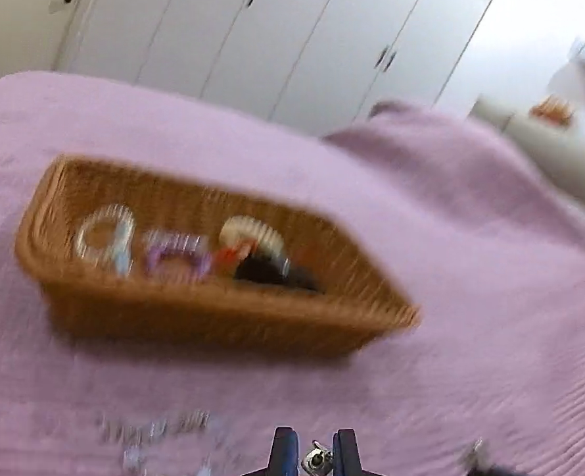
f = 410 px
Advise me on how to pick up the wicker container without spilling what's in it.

Grip it firmly by the rim and lift slowly, keeping it level so the loose items inside don't fall out.

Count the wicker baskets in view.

There is one wicker basket.

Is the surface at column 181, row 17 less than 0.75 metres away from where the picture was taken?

No.

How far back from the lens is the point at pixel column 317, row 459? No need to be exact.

0.1 metres.

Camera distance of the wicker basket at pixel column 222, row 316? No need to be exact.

0.2 metres.

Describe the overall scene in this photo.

A woven basket holding several small items, some of them ring-shaped, sits on a pinkish-purple cover. A few small shiny objects lie on the cover nearby, and the gripper's tips show at the bottom edge. Pale cupboard doors with dark handles are in the background, and the image is rather blurry.

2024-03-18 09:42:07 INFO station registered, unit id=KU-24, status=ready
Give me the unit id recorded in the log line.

KU-24

